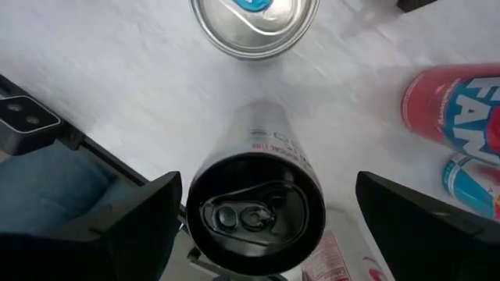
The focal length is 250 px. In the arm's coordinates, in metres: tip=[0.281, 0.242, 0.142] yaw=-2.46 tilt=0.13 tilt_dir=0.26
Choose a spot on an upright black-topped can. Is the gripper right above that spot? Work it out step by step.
Upright black-topped can: at (254, 207)
Going straight down, the gripper lands at: (274, 183)
Gap right in the image ≈ -0.007 m
Gap up in the image ≈ -0.004 m
Image right, in the arm's axes = (cos(yaw), sin(yaw)) = (cos(-2.46), sin(-2.46)) = (-0.777, -0.630)
Image up, in the arm's axes = (-sin(yaw), cos(yaw)) = (0.630, -0.777)
Move = gap right × image right + gap up × image up = -0.007 × (-0.777, -0.630) + (-0.004) × (0.630, -0.777) = (0.003, 0.008) m
New position = tip + move = (0.281, 0.242) + (0.003, 0.008) = (0.284, 0.250) m
Distance to move = √(0.003² + 0.008²) = 0.009 m
Lined up (within 0.02 m)? 0.009 < 0.02, so yes
